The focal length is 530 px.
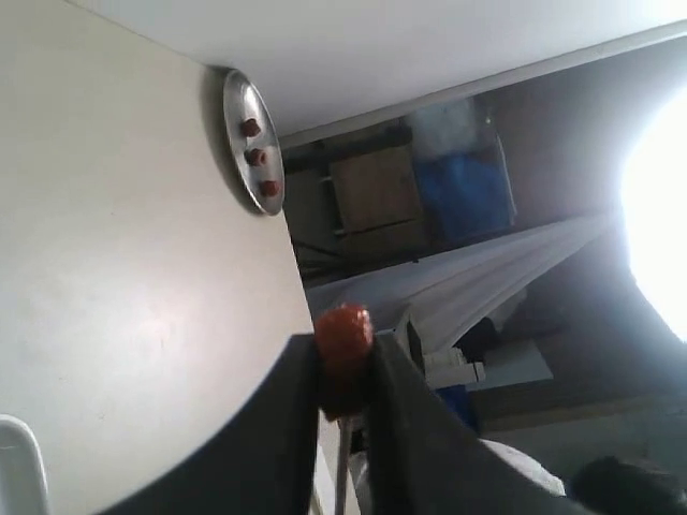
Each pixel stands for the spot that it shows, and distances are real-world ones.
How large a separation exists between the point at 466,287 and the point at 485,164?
149.6 cm

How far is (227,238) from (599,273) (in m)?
3.33

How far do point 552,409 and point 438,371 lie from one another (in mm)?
1769

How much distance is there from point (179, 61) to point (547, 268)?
1881 millimetres

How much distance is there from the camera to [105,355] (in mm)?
368

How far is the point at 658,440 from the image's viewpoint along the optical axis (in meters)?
3.17

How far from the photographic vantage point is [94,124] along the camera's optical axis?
0.42 meters

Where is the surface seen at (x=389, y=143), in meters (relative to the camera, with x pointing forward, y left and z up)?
(2.343, -0.209, 0.402)

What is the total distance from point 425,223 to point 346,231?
1.804 ft

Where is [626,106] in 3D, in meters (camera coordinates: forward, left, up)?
(3.249, -1.731, 0.773)

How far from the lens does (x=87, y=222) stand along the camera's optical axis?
1.258 ft

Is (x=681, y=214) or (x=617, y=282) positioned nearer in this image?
(x=681, y=214)

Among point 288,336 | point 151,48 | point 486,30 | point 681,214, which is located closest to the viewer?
point 151,48

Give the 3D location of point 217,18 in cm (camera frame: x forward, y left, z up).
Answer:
(56.2, 13.1, 22.7)

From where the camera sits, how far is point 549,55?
3.694ft

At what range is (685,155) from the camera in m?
1.40

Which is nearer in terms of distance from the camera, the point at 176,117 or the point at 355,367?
the point at 355,367

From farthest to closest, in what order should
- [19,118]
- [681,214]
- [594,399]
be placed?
[594,399] > [681,214] > [19,118]

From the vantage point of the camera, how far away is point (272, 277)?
710 mm

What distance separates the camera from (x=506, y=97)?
11.298 feet

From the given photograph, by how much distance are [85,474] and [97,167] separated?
217 millimetres

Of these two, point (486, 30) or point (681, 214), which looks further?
point (681, 214)

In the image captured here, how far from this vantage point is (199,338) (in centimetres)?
49.3
